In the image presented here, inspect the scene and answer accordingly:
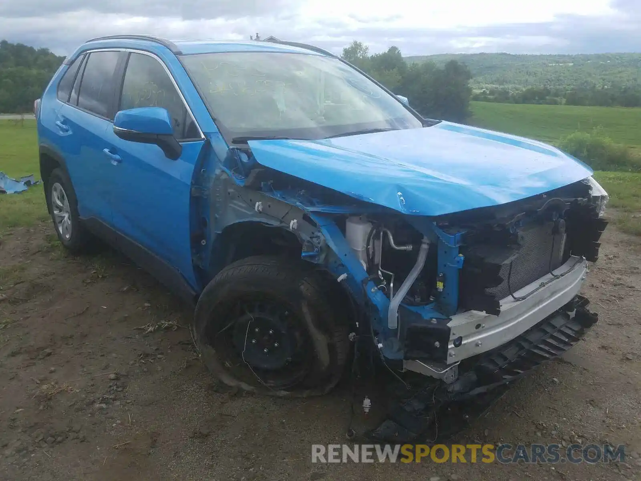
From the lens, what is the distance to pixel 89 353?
3.51 m

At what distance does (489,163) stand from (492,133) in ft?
3.56

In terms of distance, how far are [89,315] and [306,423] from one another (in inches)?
84.9

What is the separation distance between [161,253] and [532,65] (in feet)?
90.6

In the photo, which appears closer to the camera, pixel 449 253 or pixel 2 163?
pixel 449 253

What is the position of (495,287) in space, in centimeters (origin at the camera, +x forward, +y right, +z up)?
(233, 77, -21)

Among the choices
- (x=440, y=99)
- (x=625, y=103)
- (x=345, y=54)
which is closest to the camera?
(x=440, y=99)

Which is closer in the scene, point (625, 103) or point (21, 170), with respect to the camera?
point (21, 170)

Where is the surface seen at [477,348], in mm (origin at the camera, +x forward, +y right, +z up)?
(2377, 705, -482)

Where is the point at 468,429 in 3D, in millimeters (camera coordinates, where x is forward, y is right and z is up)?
(2744, 764, -976)

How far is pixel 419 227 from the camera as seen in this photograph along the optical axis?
232 cm

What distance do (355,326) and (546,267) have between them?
113cm

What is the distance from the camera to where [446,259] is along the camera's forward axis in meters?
2.30

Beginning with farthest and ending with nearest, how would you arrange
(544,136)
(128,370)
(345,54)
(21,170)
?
(345,54) → (544,136) → (21,170) → (128,370)

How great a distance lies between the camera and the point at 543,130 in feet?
53.7

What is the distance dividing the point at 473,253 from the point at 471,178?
0.36 metres

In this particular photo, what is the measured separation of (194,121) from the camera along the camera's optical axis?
309 centimetres

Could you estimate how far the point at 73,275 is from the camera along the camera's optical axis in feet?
15.7

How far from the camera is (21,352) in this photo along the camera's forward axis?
3.52 meters

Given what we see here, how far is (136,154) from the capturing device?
3482 millimetres

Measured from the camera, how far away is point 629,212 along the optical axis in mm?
6730

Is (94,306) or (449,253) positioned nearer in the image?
(449,253)

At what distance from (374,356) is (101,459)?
1405 millimetres
